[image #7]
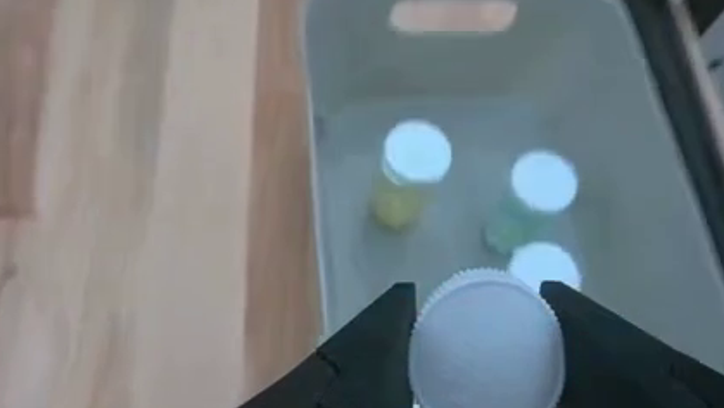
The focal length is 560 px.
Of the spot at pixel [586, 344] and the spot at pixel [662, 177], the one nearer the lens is the spot at pixel [586, 344].
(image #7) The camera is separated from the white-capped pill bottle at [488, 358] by 8.4 centimeters.
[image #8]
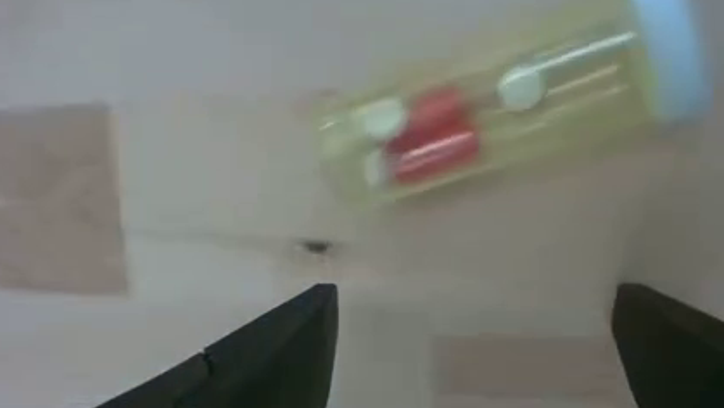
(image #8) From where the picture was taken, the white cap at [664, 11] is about 9.6 centimeters away.
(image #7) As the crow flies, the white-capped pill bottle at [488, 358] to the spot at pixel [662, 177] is 17.7 centimeters.
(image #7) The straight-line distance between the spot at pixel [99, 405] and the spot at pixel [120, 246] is 6.7 centimeters.
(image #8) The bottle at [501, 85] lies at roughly 10.7 centimeters from the camera.
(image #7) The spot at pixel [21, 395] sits 23.5 centimeters from the camera.
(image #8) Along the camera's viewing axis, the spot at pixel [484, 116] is 10.9 centimeters out.
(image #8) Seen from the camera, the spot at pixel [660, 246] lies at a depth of 10.2 centimeters.
